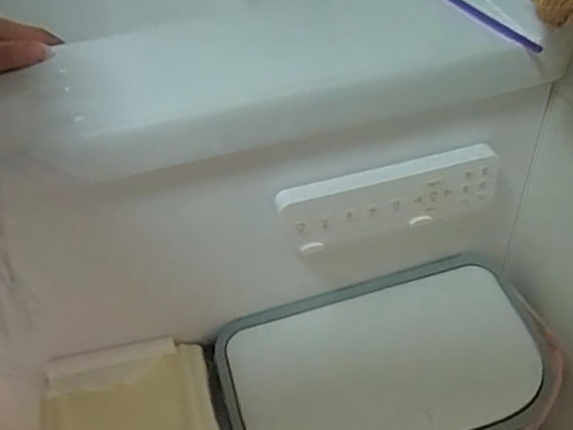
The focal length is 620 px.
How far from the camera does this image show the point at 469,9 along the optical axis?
0.464 metres

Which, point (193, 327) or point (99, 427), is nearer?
point (99, 427)

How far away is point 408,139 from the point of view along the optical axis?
1.499 ft

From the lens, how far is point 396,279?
55.0cm

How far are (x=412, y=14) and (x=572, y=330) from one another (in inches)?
12.26

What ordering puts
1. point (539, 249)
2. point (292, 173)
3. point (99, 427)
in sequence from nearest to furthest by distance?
point (292, 173) < point (99, 427) < point (539, 249)

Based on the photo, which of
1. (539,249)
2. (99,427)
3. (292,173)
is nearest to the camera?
(292,173)

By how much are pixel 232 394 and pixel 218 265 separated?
0.355 feet

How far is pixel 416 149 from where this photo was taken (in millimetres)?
462

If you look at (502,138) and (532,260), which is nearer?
(502,138)

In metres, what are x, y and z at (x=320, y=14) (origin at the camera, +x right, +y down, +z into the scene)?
(0.034, -0.202, 0.626)

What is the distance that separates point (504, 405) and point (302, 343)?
0.168m

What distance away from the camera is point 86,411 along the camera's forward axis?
487 millimetres

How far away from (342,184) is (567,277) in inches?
8.83

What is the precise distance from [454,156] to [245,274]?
188mm

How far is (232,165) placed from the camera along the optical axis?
1.390 ft

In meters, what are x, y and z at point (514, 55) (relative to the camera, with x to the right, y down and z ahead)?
(0.155, -0.108, 0.425)

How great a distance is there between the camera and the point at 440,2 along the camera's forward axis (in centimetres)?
49.1

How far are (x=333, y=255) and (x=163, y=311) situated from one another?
151 millimetres

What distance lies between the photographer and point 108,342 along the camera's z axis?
0.519m

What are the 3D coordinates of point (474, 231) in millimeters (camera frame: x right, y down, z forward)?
(158, 14, 527)

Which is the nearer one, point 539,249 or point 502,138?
point 502,138

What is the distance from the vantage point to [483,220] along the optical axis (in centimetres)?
51.6
